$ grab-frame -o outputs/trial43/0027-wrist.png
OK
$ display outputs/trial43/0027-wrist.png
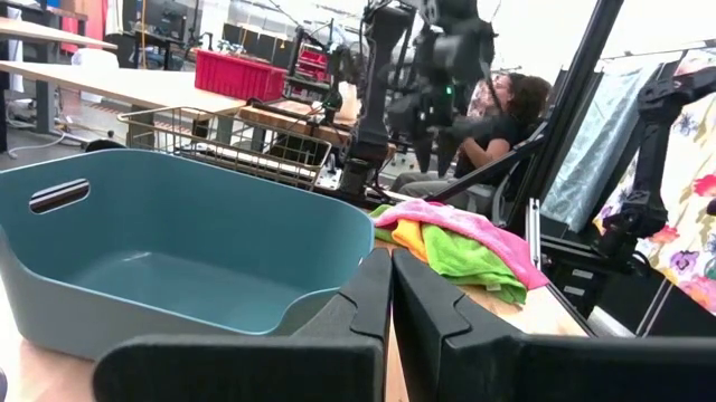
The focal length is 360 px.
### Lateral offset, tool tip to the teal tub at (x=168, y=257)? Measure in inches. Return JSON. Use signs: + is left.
{"left_in": 9.1}

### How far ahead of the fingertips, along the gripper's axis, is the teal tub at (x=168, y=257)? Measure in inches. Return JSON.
{"estimate_in": 10.7}

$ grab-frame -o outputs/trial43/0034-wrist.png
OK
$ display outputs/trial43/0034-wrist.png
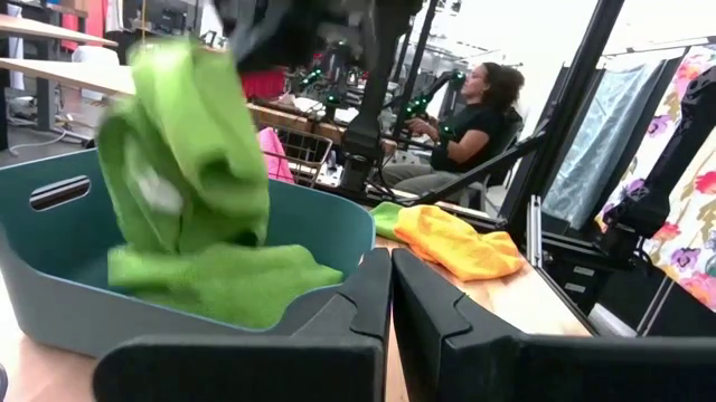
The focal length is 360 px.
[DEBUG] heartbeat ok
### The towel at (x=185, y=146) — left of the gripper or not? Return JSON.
{"estimate": true}

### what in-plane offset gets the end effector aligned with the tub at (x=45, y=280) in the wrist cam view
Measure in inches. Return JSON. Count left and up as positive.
{"left_in": 8.5, "up_in": -2.8}

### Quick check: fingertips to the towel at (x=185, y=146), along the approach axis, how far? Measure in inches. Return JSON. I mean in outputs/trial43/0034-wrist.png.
{"estimate_in": 4.9}

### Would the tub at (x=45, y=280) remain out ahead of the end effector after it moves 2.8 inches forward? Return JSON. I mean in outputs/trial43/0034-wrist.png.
{"estimate": true}

